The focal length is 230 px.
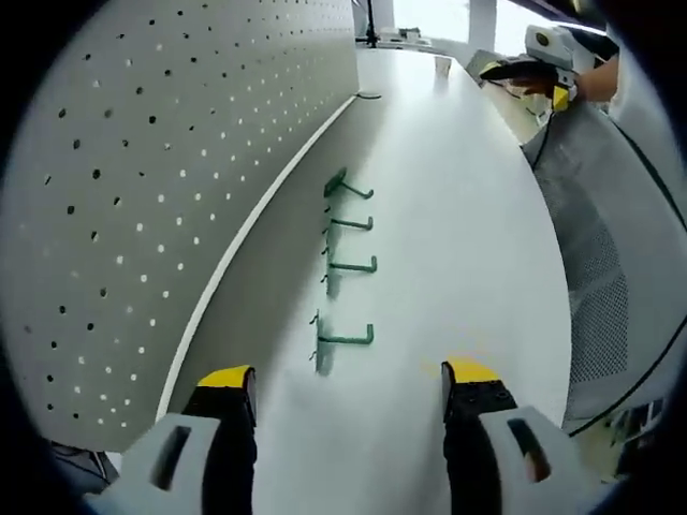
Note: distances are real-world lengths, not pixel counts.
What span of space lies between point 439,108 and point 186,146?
0.47 metres

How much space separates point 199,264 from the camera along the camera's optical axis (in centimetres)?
16.8

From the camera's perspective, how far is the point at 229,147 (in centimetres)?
16.5

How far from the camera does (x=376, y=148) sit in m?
0.28

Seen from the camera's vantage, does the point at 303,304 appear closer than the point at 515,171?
Yes

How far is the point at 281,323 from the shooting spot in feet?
0.56

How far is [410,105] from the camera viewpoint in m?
0.38

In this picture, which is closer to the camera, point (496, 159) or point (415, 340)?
point (415, 340)

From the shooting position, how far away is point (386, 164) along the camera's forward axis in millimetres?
264

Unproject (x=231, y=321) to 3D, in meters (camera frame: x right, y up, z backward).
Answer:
(-0.099, -0.051, -0.173)

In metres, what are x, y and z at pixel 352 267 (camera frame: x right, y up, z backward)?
(0.005, -0.005, -0.188)

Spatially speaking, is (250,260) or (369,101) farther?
(369,101)

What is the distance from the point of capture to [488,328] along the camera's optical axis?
0.496ft

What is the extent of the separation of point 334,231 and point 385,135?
201 mm

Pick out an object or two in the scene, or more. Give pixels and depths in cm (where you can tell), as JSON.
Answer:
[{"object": "upright pegboard", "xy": [140, 172]}, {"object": "table", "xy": [462, 247], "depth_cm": 19.2}]

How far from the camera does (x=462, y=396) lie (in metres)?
0.07

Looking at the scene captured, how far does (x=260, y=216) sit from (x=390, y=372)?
20.0cm

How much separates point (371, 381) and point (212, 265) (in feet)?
0.55
